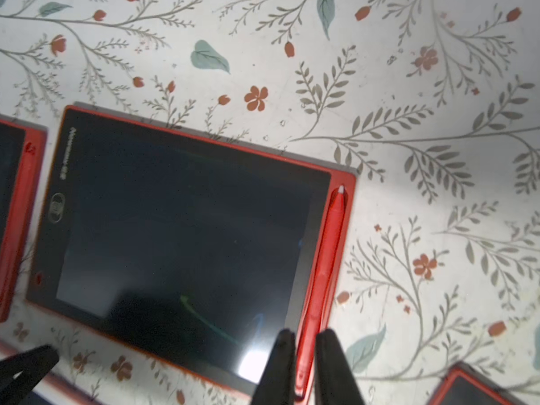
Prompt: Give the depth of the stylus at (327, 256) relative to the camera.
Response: Roughly 0.180 meters.

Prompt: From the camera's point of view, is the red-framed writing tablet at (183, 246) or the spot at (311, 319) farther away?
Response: The red-framed writing tablet at (183, 246).

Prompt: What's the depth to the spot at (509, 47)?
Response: Roughly 0.146 meters.

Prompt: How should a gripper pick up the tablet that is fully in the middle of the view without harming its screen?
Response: Grip it gently by its frame and avoid pressing or scraping the dark screen.

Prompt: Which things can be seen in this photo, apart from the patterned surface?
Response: Red-framed writing tablets, a red stylus and dark gripper fingers

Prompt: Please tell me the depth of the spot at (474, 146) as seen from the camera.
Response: Roughly 0.155 meters.

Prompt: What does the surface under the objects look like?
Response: It is a white surface with a printed pattern of leafy sprigs and small reddish flowers.

